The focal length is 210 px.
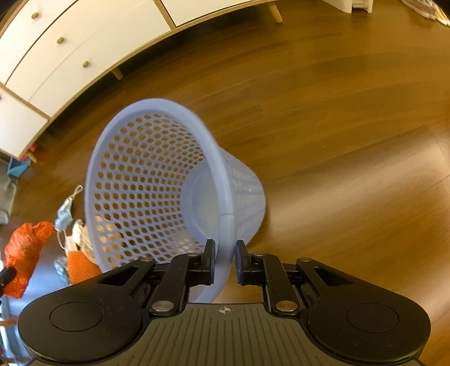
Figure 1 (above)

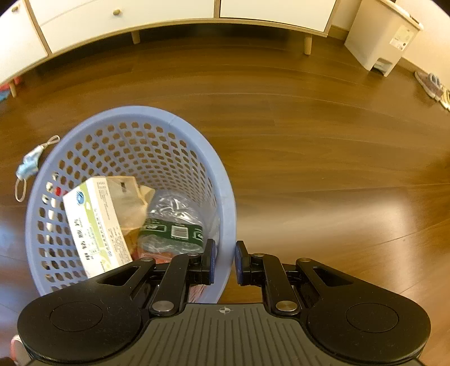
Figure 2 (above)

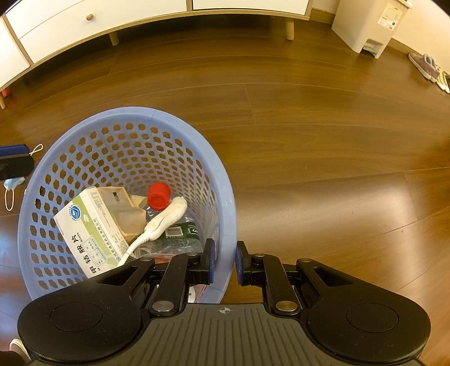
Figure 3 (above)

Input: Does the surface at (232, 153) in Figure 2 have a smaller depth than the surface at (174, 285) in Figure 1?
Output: nope
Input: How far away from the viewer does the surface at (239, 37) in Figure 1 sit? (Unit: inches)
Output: 22.8 in
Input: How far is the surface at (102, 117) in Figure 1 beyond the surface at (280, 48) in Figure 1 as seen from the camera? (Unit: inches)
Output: 5.7 in
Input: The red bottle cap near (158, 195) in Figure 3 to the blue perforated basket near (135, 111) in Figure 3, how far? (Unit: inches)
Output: 4.5 in
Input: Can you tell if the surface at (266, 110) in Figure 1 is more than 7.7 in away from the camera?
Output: yep
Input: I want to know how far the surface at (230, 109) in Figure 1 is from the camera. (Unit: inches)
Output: 19.5 in
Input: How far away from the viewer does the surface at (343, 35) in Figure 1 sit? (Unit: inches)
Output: 18.6 in
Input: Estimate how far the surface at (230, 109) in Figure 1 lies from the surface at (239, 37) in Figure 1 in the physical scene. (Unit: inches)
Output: 13.7 in
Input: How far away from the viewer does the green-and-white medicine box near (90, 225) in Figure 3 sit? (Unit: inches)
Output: 7.2 in
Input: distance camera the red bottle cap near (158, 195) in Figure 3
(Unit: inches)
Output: 9.9 in
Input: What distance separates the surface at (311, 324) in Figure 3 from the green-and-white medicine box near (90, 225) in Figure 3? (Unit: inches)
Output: 8.3 in
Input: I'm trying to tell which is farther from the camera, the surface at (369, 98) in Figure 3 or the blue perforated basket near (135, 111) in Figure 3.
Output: the surface at (369, 98) in Figure 3
